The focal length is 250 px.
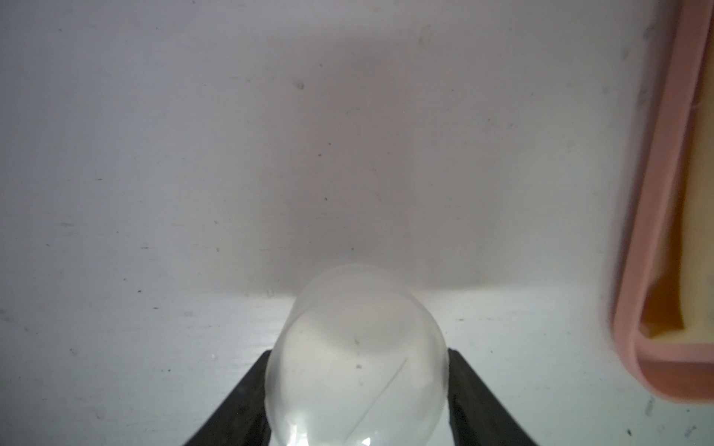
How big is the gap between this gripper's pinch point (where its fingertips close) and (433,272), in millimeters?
50

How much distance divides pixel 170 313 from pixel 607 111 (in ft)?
0.701

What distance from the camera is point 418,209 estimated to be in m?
0.113

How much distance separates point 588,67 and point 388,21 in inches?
3.45

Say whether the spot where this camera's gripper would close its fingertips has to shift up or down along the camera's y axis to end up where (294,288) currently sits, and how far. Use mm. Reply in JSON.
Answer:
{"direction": "up", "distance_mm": 21}

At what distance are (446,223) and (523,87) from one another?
0.063m

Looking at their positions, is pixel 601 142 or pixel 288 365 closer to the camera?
pixel 288 365

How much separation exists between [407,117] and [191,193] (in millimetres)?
97

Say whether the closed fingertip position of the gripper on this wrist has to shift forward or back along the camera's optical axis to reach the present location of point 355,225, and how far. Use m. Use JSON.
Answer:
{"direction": "forward", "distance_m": 0.018}

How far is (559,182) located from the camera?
0.114 metres

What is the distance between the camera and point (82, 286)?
11.1 cm

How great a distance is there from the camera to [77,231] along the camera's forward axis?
10.7 cm

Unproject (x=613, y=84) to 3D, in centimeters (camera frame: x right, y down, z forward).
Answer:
(11.1, -5.5, 10.8)

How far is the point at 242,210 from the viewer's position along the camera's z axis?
0.109 metres

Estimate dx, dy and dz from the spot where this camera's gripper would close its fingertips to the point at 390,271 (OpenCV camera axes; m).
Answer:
(0.015, -0.028, 0.022)

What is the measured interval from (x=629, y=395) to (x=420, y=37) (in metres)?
0.201

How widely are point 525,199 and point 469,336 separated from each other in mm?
67

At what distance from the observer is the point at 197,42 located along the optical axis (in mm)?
98

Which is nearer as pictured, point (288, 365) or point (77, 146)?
point (288, 365)

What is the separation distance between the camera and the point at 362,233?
0.114 metres

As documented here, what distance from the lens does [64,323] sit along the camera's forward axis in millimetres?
113

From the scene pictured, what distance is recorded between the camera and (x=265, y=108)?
103mm

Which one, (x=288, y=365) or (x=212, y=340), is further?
(x=212, y=340)

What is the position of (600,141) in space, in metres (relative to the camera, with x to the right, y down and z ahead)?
(0.108, -0.033, 0.112)

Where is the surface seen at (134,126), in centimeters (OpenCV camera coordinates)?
(-9.1, -3.5, 10.2)
